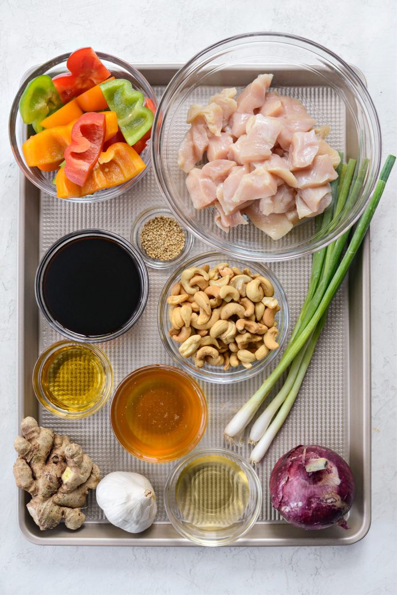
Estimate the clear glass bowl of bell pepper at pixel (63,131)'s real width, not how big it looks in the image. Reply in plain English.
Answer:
Best guess: 14.0 centimeters.
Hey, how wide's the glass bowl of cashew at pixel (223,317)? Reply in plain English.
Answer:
Approximately 11.9 centimeters.
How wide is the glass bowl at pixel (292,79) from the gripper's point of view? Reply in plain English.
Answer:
Close to 20.9 centimeters.
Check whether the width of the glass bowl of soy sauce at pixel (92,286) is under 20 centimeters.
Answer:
Yes
